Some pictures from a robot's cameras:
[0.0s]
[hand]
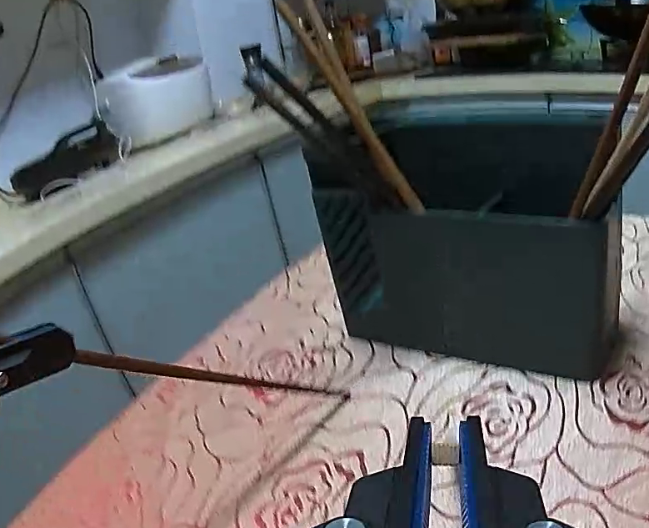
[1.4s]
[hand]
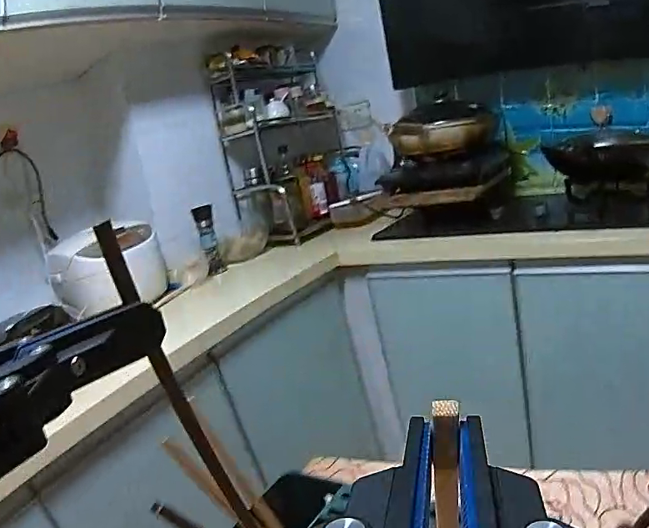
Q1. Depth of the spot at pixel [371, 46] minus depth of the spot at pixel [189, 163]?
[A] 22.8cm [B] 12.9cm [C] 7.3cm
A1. A

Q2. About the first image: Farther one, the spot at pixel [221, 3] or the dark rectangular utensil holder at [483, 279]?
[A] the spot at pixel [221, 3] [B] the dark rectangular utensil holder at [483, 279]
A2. A

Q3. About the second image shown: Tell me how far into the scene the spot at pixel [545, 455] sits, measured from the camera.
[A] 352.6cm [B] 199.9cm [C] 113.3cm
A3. C

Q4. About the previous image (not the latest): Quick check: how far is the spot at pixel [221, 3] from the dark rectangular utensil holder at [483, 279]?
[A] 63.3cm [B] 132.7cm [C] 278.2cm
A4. B

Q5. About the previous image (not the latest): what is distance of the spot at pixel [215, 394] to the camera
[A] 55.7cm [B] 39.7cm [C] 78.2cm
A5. B

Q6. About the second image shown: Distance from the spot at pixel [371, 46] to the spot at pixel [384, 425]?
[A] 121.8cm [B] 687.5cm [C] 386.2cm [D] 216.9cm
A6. A

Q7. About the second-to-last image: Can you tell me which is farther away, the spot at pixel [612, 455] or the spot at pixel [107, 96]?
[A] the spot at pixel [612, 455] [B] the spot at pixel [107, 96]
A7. B

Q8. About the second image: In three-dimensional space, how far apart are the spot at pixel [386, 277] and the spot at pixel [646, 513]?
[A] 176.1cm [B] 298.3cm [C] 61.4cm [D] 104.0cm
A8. D

